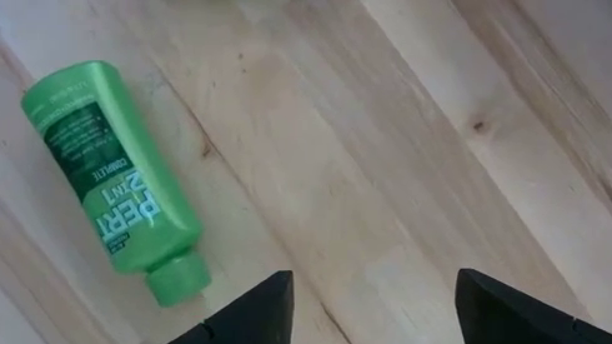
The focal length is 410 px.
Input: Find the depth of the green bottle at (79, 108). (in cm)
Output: 14.9 cm
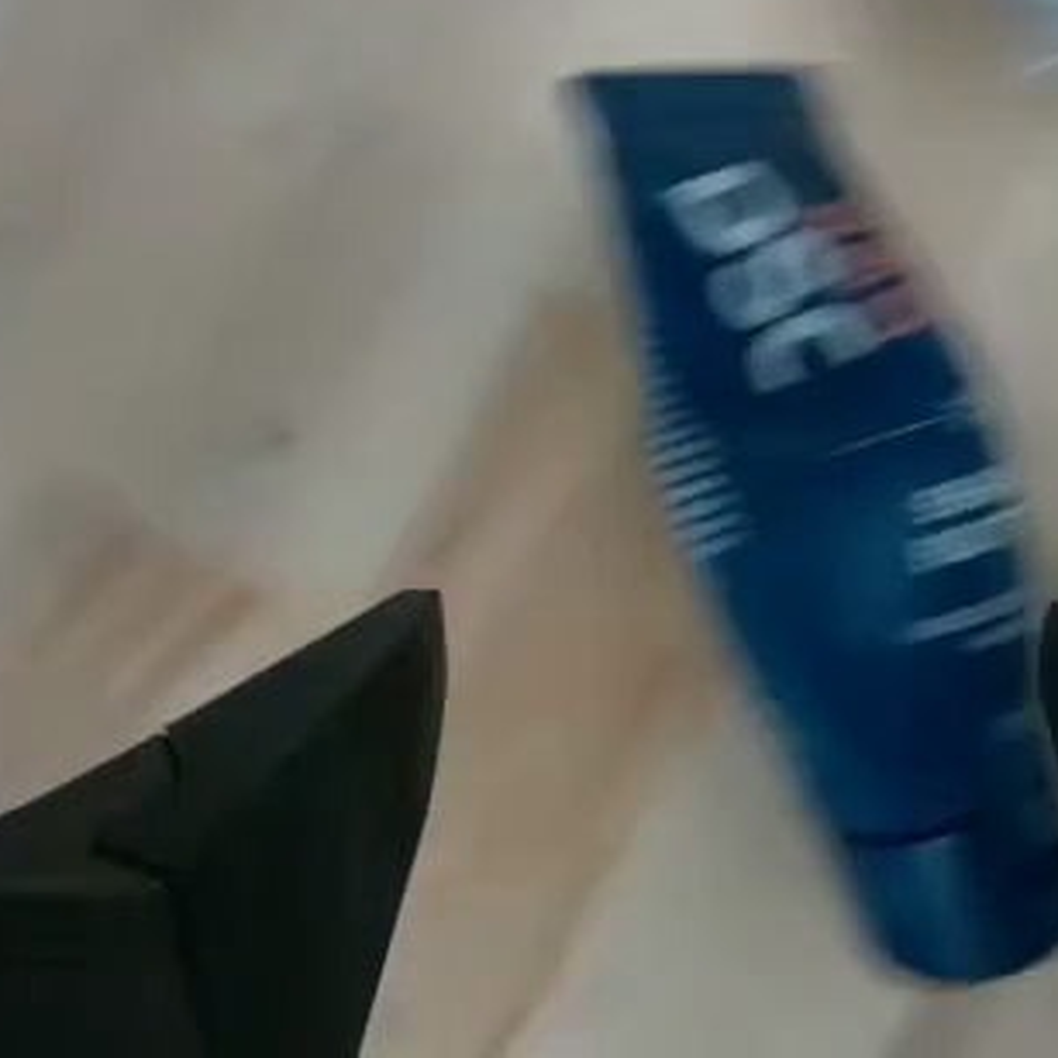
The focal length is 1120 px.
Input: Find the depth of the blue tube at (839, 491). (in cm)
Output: 10.5 cm
